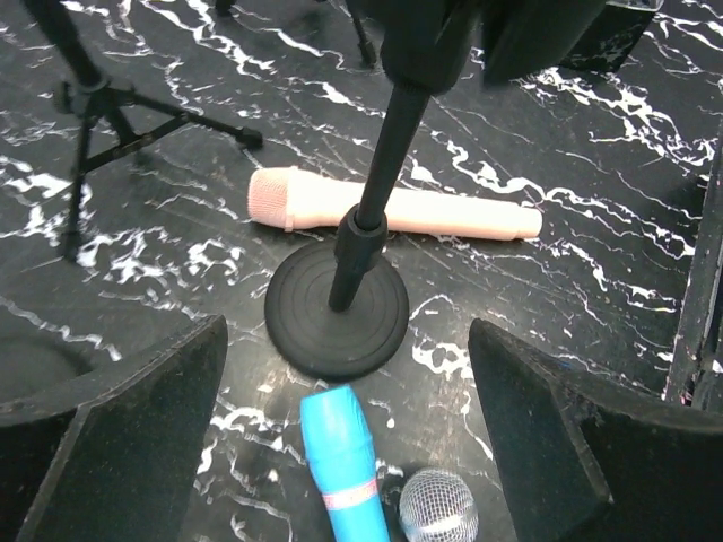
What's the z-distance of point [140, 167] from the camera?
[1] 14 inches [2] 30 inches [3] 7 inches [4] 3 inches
1
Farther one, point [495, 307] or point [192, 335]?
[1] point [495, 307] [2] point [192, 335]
1
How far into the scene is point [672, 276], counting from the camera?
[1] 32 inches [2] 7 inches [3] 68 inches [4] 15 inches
4
